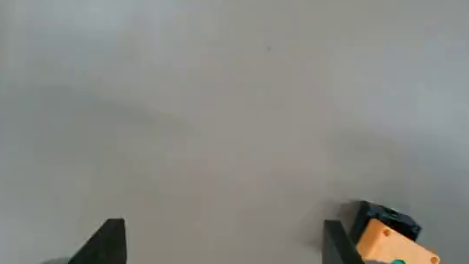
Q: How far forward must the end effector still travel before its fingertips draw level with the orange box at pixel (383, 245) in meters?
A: Approximately 0.214 meters
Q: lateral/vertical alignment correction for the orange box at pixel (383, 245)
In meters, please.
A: Right by 0.163 meters and down by 0.125 meters
